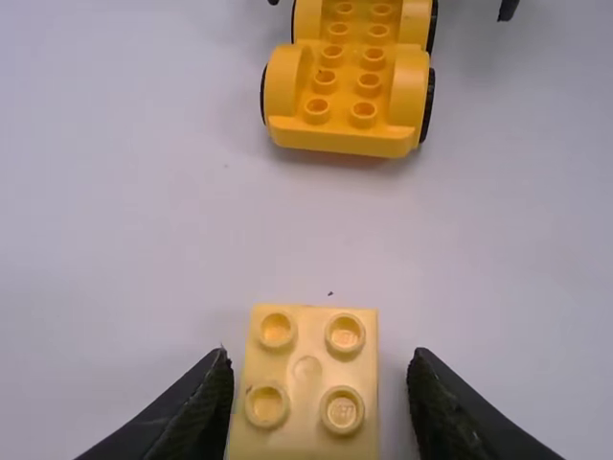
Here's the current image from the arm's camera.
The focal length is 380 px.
**Ranking the pale yellow block at [306, 422] and pixel [340, 92] by distance from the camera, which comes out farther?**
pixel [340, 92]

**If you stretched a string from the pale yellow block at [306, 422] straight to pixel [22, 205], how long would it be, in mm?**
137 millimeters

**Depth to pixel [214, 130], please. Measure in mm.**
158 millimeters

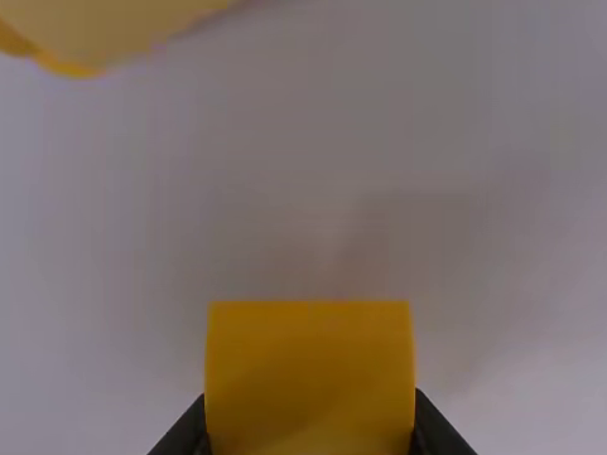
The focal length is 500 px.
**Ranking the yellow block at [308, 369] and pixel [453, 329] by distance from the camera, which comes out farther?**
pixel [453, 329]

**If you stretched a string from pixel [105, 344] straight to the yellow block at [308, 369], how long would it be, in mm?**
67 millimeters

**Depth to pixel [220, 261], please. Measure in mm.**
108 millimeters

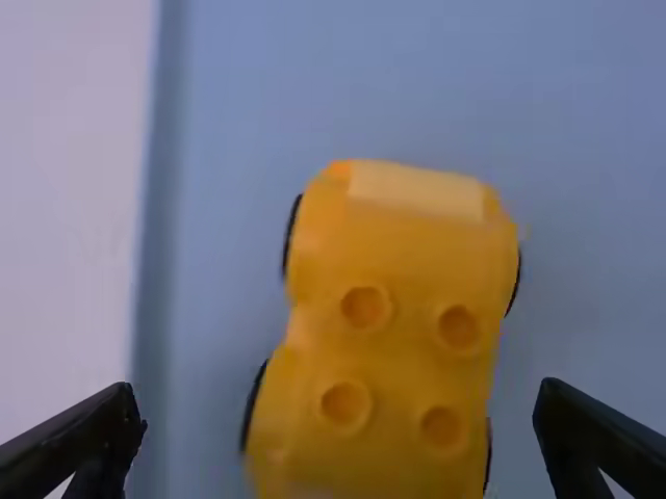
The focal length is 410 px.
**Ranking pixel [98, 46] and the yellow taxi at [401, 260] by distance from the camera, which comes out farther?**
pixel [98, 46]

**If you stretched a string from the yellow taxi at [401, 260] straight to pixel [0, 130], how long would it be, in mm?**
160 millimeters

**Depth to pixel [554, 282], please. Measure in mm.**
130 millimeters

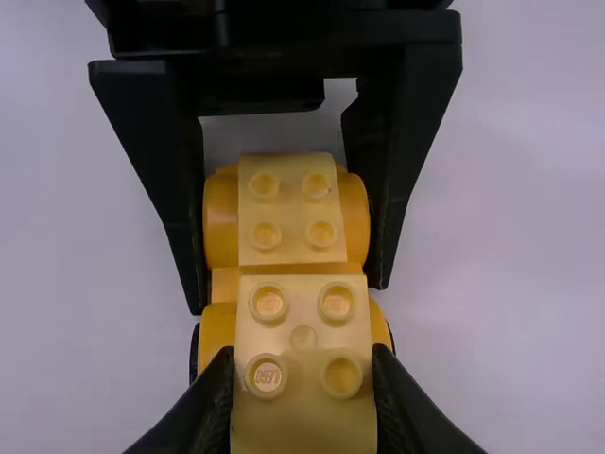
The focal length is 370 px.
**Ranking pixel [511, 103] and the pale yellow two-by-two block at [302, 425] by distance from the camera, which comes out farther?**
pixel [511, 103]

**If you stretched a string from pixel [327, 175] straight to the pale yellow two-by-two block at [302, 425], how long would it be, in mm?**
69 millimeters

**Depth to pixel [303, 316], please. Measure in mm.**
89 millimeters

